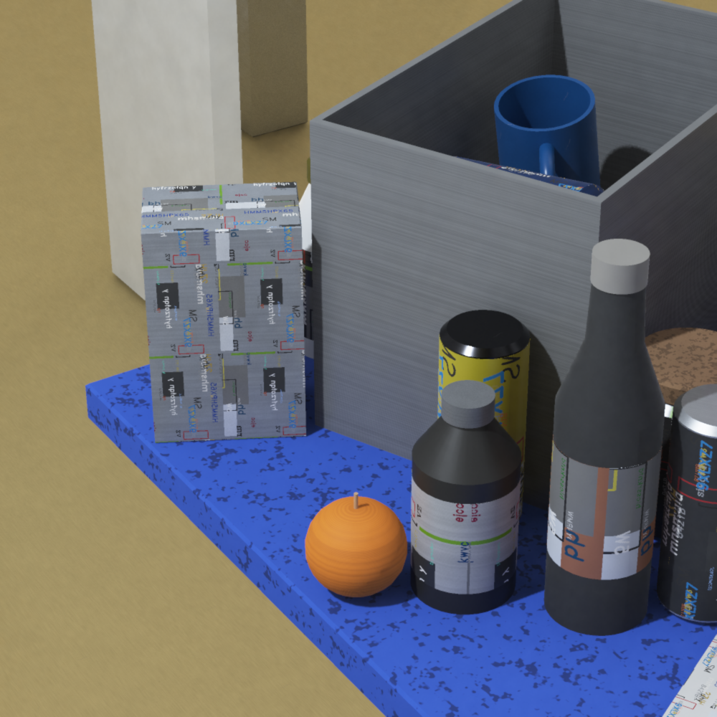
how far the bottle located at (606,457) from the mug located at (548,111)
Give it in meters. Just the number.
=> 0.38
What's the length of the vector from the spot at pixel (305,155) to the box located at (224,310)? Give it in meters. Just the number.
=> 2.65
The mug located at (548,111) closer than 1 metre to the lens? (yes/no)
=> no
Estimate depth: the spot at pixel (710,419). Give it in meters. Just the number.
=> 1.08
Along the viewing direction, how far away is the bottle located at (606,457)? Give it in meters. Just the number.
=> 1.07
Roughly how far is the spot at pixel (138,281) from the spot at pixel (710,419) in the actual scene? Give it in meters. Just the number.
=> 2.38
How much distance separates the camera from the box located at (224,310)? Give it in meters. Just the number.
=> 1.26
